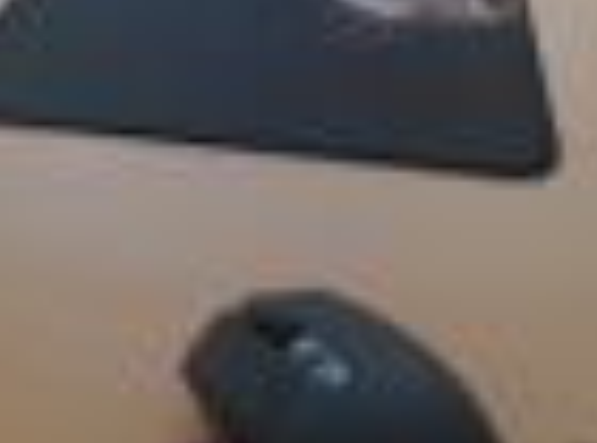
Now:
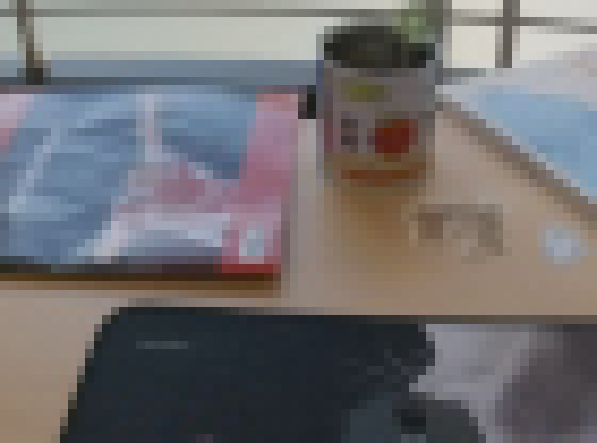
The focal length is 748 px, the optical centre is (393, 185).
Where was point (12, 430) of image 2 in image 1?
out of view
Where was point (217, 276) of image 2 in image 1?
out of view
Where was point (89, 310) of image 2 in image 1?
out of view
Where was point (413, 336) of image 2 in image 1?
out of view
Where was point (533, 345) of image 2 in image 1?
out of view
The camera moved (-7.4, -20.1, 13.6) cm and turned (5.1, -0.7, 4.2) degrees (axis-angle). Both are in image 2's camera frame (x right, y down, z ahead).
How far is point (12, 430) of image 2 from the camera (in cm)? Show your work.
In image 1: out of view, so can't triangulate
Depth by eye ≈ 30.2 cm
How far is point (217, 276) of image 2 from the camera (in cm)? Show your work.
In image 1: out of view, so can't triangulate
Depth by eye ≈ 39.5 cm
